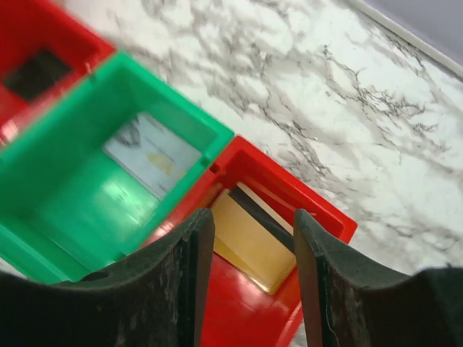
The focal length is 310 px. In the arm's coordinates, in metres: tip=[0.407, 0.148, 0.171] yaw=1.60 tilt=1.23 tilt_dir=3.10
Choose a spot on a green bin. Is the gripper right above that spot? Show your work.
Green bin: pixel (75, 191)
Going straight down, the gripper lands at: (229, 249)
Offset right in the image ≈ -0.143 m
Offset up in the image ≈ 0.053 m
Image right, in the arm's axes = (cos(yaw), sin(yaw)) = (cos(1.60), sin(1.60)) = (-0.029, 1.000)
Image up, in the arm's axes = (-sin(yaw), cos(yaw)) = (-1.000, -0.029)
Move = offset right × image right + offset up × image up = -0.143 × (-0.029, 1.000) + 0.053 × (-1.000, -0.029) = (-0.049, -0.145) m
New position = tip + move = (0.407, 0.148) + (-0.049, -0.145) = (0.358, 0.003) m
Length of the move = √((-0.049)² + (-0.145)²) = 0.153 m
Lined up (within 0.02 m)? 0.153 ≥ 0.02, so no
